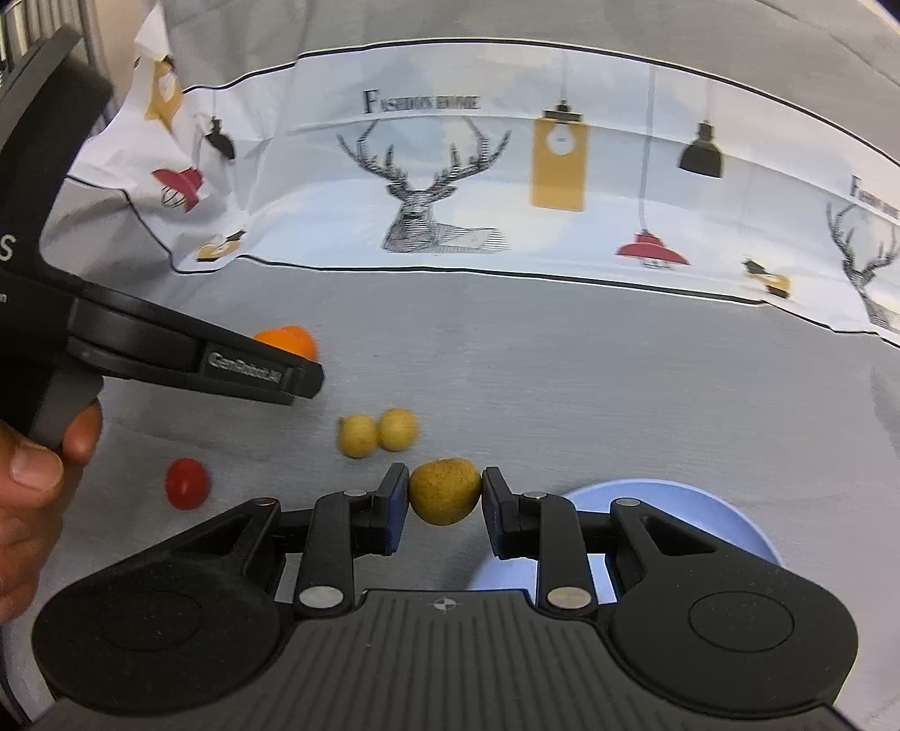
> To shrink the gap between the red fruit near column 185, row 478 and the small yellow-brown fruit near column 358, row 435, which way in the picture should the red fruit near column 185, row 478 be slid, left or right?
Right
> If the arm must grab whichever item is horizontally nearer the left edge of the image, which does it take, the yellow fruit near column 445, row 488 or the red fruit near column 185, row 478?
The red fruit
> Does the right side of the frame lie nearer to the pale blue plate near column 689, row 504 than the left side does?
Yes
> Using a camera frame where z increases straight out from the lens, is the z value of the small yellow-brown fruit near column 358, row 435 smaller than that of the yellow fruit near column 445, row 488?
No
